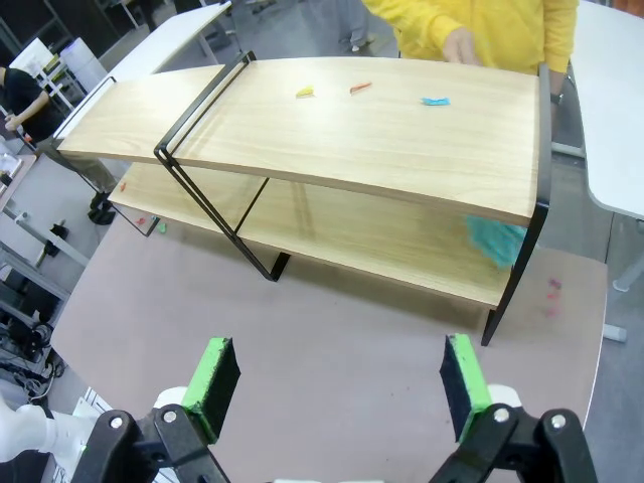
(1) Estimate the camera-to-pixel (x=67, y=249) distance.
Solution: 1729 mm.
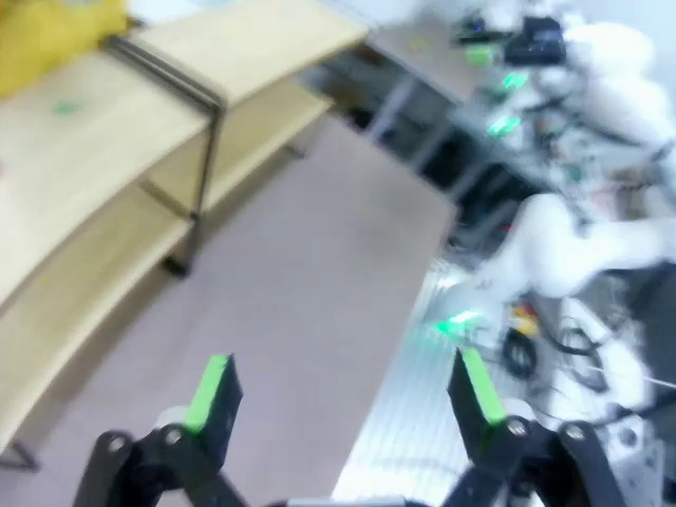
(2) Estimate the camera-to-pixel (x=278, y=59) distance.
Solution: 443 mm.
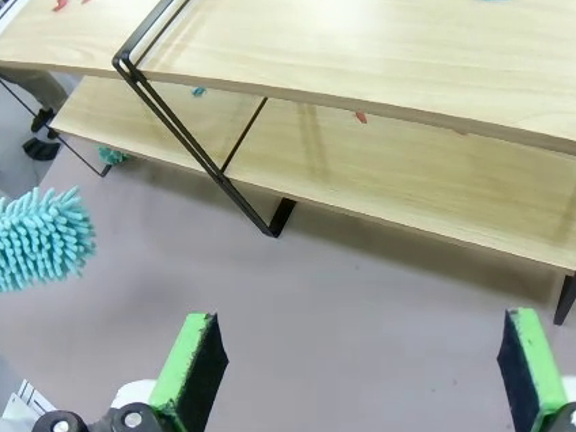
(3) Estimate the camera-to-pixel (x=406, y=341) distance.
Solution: 568 mm.
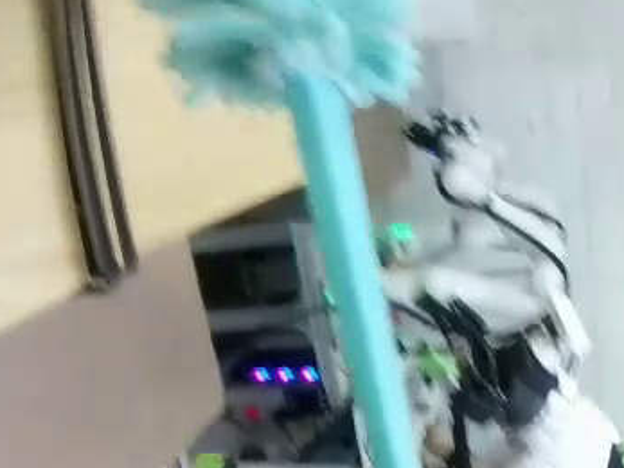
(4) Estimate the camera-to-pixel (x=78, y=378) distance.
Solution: 768 mm.
